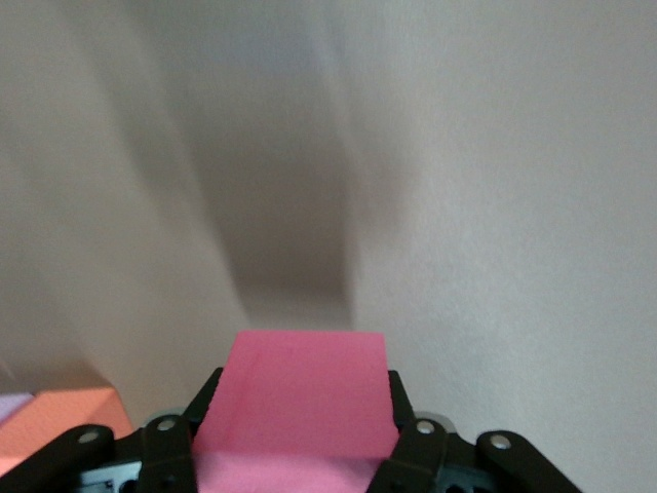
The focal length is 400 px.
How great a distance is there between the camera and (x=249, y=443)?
0.110 meters

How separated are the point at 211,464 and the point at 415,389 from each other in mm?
159

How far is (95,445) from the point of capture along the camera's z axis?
102 mm

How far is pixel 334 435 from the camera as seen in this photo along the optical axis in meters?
0.113

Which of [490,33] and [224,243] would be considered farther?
[224,243]

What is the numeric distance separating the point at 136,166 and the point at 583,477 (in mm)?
326

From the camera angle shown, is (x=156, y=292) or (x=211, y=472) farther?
(x=156, y=292)

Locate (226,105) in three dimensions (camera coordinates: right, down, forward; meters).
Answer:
(-0.053, -0.073, 0.200)

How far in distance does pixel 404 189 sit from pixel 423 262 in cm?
4.1

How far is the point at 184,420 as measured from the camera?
116mm

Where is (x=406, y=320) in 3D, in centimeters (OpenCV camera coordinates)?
(4.2, 4.0, 22.6)

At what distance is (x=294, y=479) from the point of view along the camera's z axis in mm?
110

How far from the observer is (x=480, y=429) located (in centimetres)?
24.5

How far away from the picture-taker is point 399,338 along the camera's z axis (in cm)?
23.1

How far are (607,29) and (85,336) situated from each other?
0.330m

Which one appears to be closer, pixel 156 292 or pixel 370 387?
pixel 370 387

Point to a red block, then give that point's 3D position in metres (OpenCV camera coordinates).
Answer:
[299,369], at (-0.011, 0.041, 0.139)

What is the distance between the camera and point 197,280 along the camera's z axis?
235 millimetres
